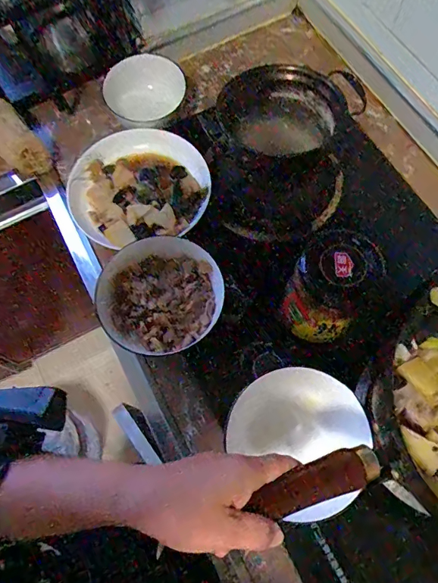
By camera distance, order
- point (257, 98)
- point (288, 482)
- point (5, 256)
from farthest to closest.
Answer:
point (5, 256), point (257, 98), point (288, 482)

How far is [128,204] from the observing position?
61.7 centimetres

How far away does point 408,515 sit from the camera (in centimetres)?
48.8

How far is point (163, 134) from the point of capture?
25.23 inches

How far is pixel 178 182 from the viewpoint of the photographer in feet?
2.053

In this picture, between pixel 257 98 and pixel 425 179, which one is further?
pixel 425 179

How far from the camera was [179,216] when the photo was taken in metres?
0.596

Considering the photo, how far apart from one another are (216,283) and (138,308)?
101 millimetres

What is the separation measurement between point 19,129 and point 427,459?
29.50 inches

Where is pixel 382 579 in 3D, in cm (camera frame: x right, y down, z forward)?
(18.2, 32.2, 47.5)

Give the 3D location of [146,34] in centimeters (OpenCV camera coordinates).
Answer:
(-12.7, -45.1, 74.7)

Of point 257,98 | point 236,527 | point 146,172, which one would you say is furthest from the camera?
point 146,172

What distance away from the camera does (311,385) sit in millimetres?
473

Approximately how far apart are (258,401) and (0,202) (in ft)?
1.734

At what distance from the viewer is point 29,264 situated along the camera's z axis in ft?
2.725

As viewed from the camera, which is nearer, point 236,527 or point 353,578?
point 236,527

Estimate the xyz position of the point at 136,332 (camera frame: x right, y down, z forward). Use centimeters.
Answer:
(-10.0, 4.9, 51.3)

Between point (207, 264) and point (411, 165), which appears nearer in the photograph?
point (207, 264)

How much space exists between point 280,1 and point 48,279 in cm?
70.2

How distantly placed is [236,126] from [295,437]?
42.3cm

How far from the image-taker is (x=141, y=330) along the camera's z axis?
51.3cm

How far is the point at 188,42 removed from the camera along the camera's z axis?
2.465 ft

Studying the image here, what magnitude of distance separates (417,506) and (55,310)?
0.763m
